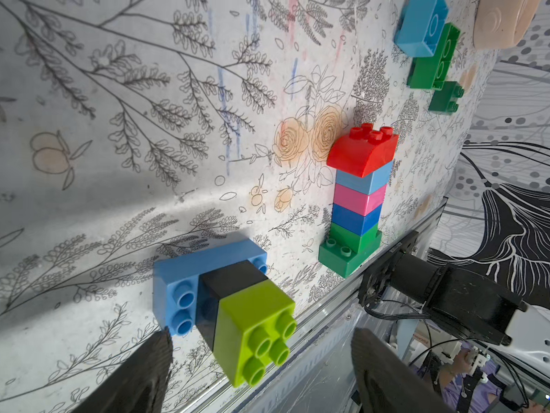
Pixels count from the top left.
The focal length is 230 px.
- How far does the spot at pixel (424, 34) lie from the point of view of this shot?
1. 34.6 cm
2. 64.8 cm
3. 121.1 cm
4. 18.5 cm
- 4
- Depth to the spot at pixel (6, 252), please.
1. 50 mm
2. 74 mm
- 2
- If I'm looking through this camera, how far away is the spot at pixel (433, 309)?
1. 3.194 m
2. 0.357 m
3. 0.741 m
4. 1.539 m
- 2
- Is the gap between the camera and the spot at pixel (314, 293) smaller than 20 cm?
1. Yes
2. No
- 2
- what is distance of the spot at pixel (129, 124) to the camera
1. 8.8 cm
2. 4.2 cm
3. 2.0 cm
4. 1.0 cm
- 1
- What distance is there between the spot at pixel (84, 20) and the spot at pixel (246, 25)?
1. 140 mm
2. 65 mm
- 2
